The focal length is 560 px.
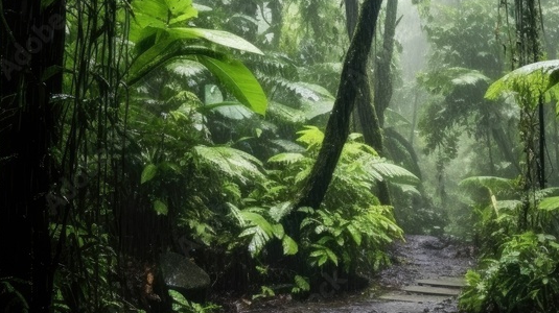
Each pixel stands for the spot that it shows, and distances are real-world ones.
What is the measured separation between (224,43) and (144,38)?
0.68 meters

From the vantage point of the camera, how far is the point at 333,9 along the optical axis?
12132 millimetres

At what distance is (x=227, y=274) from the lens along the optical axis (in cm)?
618

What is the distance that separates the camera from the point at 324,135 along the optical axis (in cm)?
711

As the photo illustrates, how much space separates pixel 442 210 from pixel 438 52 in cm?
546

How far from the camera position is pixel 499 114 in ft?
52.8

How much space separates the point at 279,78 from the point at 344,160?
9.79 feet

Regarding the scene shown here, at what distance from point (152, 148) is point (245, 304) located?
185 centimetres

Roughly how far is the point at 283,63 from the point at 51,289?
7523 mm

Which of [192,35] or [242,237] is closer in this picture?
[192,35]

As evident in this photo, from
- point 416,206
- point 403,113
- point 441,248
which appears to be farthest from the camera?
point 403,113

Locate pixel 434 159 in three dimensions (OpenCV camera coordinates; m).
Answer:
(8.37, 0.14, 29.48)

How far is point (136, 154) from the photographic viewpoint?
18.1 ft

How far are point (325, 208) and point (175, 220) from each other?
6.96ft

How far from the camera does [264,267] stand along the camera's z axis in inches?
246

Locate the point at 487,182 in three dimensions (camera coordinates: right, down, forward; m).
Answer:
(3.67, 0.45, 9.54)

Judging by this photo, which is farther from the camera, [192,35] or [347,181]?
[347,181]

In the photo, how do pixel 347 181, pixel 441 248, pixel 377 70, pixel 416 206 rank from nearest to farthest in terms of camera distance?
pixel 347 181 → pixel 441 248 → pixel 377 70 → pixel 416 206

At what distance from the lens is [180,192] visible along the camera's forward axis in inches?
231

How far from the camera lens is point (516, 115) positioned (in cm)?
1569

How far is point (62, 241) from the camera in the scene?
248 cm

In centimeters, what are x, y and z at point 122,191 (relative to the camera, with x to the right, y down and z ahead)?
(-72, 16, 271)

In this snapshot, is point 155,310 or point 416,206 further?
point 416,206
